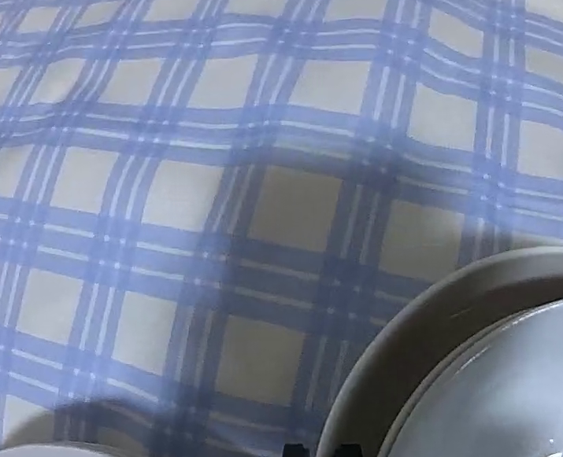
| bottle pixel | No bottle visible |
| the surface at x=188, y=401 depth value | 167 millimetres |
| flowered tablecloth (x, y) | Not in this picture |
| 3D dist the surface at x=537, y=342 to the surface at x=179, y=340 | 124 millimetres |
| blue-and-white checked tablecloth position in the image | x=256, y=137 |
